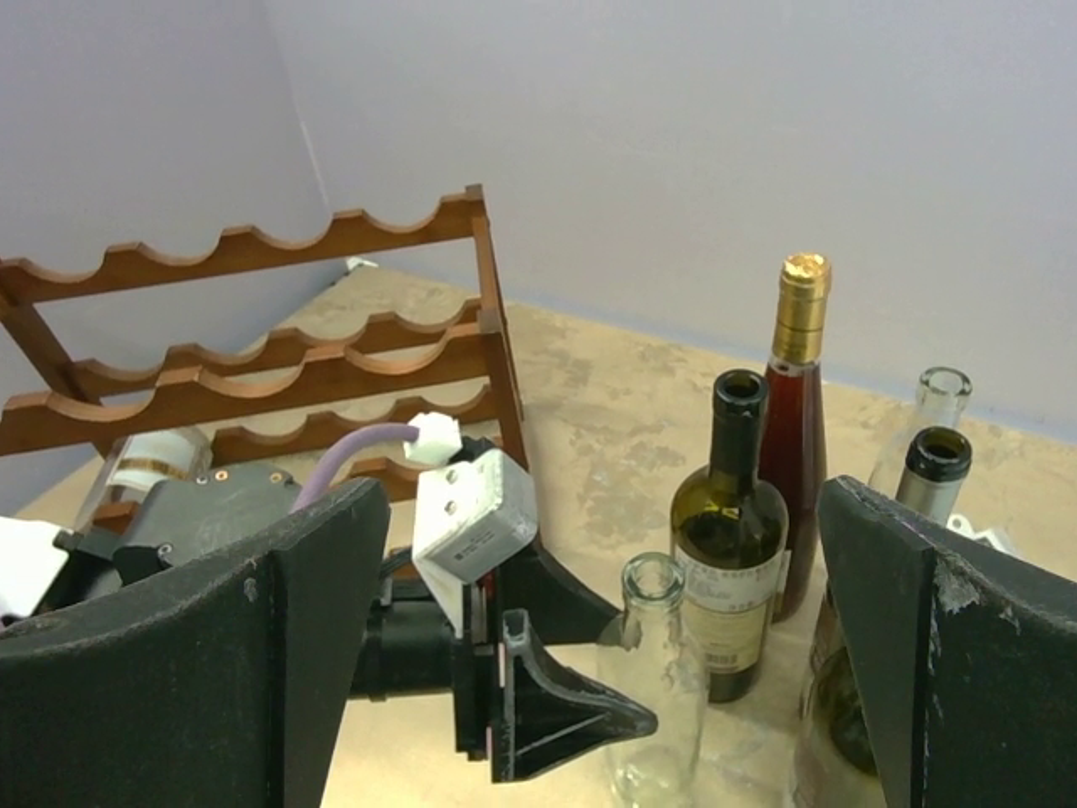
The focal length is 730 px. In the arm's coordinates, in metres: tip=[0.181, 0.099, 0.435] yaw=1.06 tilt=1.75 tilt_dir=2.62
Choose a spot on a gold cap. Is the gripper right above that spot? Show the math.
Gold cap: at (806, 276)
Spot straight below the gripper: below the picture
Error right in the picture ≈ 0.105 m
Error up in the picture ≈ 0.261 m
Picture right, in the arm's axes = (cos(yaw), sin(yaw)) = (cos(1.06), sin(1.06)) = (0.489, 0.872)
Picture up, in the arm's axes = (-sin(yaw), cos(yaw)) = (-0.872, 0.489)
Move = error right × picture right + error up × picture up = 0.105 × (0.489, 0.872) + 0.261 × (-0.872, 0.489) = (-0.176, 0.219) m
Goal = tip + move = (0.181, 0.099) + (-0.176, 0.219) = (0.005, 0.318) m
Length of the move = √((-0.176)² + 0.219²) = 0.281 m
Lined up (within 0.02 m)? 0.281 ≥ 0.02, so no
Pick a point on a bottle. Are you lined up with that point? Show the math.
Bottle: at (727, 505)
Spot straight below the gripper: below the picture
Error right in the picture ≈ 0.056 m
Error up in the picture ≈ 0.191 m
Picture right, in the arm's axes = (cos(yaw), sin(yaw)) = (cos(1.06), sin(1.06)) = (0.489, 0.872)
Picture up, in the arm's axes = (-sin(yaw), cos(yaw)) = (-0.872, 0.489)
Move = error right × picture right + error up × picture up = 0.056 × (0.489, 0.872) + 0.191 × (-0.872, 0.489) = (-0.139, 0.142) m
Goal = tip + move = (0.181, 0.099) + (-0.139, 0.142) = (0.042, 0.241) m
Length of the move = √((-0.139)² + 0.142²) = 0.199 m
Lined up (within 0.02 m)? 0.199 ≥ 0.02, so no
